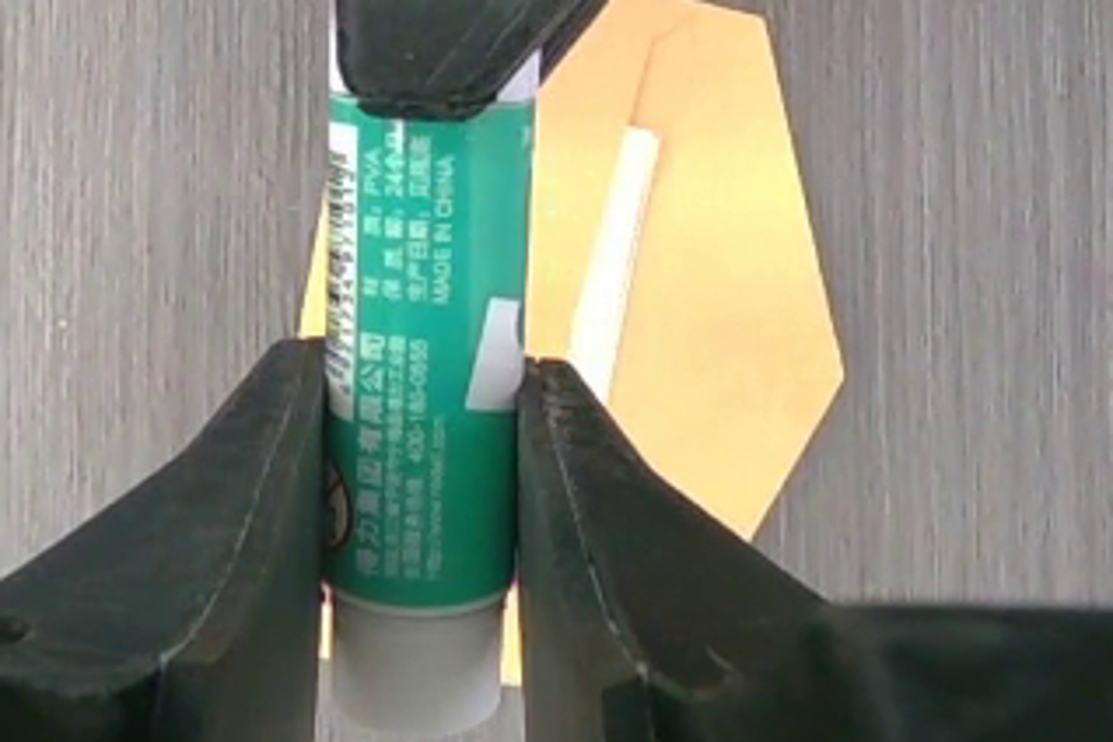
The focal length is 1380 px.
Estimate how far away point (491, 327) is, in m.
0.126
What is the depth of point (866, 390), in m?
0.441
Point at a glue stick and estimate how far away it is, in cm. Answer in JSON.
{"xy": [428, 197], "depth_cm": 12.2}
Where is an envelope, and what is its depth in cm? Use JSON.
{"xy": [670, 257], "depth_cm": 42.9}
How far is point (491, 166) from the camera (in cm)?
12.4
